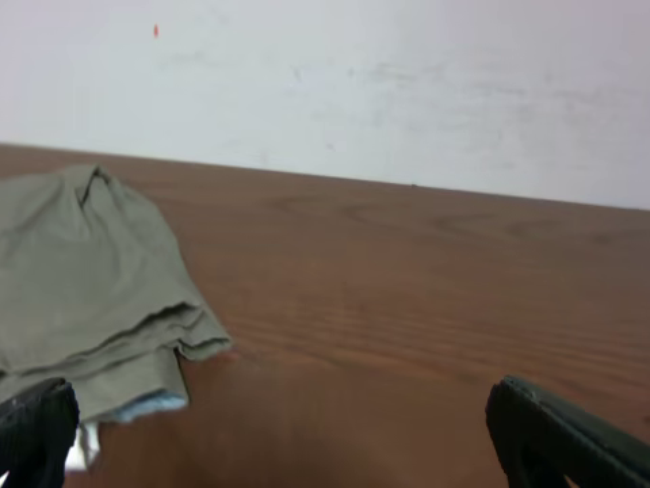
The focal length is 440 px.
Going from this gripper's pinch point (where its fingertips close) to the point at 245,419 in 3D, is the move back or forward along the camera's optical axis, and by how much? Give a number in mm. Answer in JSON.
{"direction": "forward", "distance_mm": 178}

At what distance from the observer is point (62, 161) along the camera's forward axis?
561 mm

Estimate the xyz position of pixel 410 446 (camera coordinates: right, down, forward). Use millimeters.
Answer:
(52, 125, 276)

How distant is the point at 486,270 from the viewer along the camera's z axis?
0.461 metres

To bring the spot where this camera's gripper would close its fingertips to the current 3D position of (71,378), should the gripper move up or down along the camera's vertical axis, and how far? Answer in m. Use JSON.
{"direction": "down", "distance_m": 0.042}

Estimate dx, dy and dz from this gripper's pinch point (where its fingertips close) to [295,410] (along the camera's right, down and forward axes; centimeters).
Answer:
(-1.0, 7.4, 19.0)

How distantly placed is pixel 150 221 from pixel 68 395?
1.062 ft

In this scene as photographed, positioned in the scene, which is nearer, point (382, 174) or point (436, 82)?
point (436, 82)

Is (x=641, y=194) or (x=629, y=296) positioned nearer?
(x=629, y=296)

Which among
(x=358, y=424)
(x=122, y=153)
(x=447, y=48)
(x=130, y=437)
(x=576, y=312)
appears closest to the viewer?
(x=130, y=437)

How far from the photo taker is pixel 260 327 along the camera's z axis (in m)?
0.345

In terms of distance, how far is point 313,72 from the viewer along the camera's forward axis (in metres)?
0.546

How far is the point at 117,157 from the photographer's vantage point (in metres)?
0.585

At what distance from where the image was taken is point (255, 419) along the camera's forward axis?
27.4 cm

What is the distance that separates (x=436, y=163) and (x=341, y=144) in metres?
0.130

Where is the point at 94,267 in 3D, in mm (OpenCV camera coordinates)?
(-176, 18, 320)

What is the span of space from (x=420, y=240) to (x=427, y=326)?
0.141 meters

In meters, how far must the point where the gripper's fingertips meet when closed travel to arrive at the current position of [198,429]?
0.197

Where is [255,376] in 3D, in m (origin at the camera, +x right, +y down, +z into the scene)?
(-0.049, 0.092, 0.303)

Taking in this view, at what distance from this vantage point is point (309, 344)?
1.106 feet

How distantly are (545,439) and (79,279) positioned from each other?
1.007ft

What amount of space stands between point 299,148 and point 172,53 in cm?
20.0

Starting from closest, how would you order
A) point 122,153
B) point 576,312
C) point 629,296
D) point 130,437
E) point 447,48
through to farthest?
point 130,437, point 576,312, point 629,296, point 447,48, point 122,153

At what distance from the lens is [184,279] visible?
1.174 feet

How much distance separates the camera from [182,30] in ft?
1.706

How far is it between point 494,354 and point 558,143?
36.1cm

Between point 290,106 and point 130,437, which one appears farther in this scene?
point 290,106
